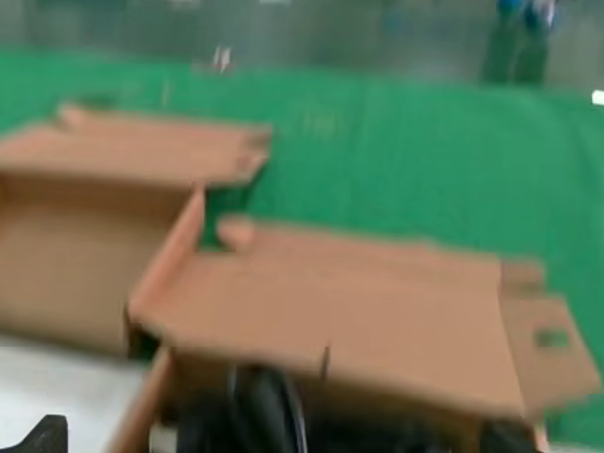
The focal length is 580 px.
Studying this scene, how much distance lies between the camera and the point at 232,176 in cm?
60.5

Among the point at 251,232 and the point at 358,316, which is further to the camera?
the point at 251,232

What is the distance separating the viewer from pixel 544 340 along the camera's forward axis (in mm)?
453

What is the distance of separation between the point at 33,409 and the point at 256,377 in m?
0.183

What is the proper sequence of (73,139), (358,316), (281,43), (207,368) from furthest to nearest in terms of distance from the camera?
1. (281,43)
2. (73,139)
3. (358,316)
4. (207,368)

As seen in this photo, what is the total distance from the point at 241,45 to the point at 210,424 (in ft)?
9.170

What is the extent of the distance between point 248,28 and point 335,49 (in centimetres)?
54.3

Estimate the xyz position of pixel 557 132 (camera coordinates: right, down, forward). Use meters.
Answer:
(0.327, -0.123, 0.775)

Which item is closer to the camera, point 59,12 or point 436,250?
point 436,250

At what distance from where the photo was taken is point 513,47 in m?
3.040

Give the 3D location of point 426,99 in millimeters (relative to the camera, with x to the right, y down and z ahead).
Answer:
(177, -184, 847)

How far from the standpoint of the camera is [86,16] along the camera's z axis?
3.246 m

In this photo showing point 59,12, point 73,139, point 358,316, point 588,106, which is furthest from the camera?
point 59,12

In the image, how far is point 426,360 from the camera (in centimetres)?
42.6

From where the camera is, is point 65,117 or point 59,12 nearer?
point 65,117

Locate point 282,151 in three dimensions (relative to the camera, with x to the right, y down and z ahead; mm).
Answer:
(-25, -95, 728)

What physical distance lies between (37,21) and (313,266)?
3286mm

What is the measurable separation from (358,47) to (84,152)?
2.520 metres

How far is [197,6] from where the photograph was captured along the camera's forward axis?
11.201ft

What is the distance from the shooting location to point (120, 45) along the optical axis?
9.566 ft

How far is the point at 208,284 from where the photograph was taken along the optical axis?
1.657 feet

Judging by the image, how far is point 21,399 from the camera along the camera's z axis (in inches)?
16.95

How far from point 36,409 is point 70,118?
46.3 cm
